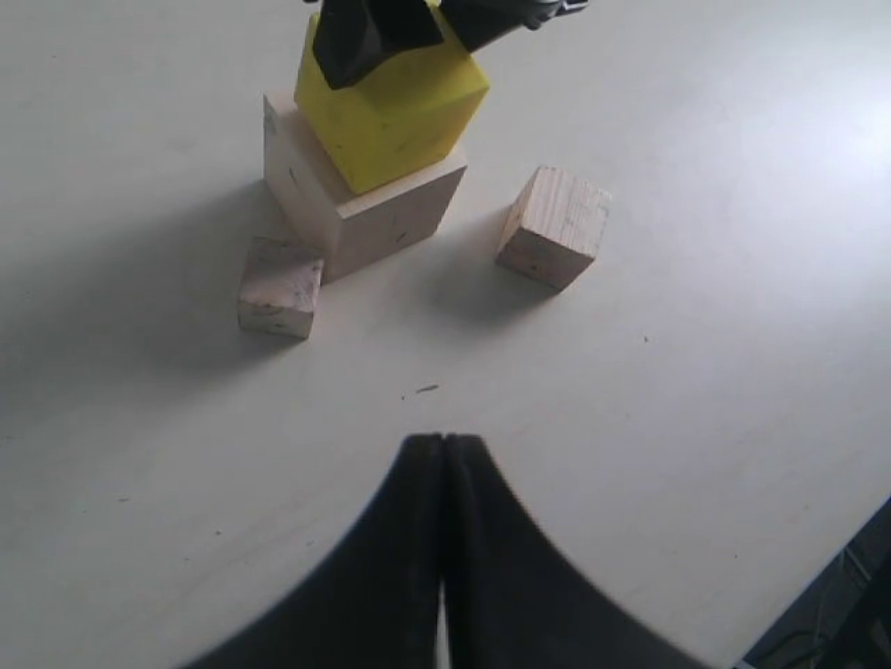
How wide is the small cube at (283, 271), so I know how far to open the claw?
Around 0.04 metres across.
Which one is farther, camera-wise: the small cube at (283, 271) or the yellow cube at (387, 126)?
It's the small cube.
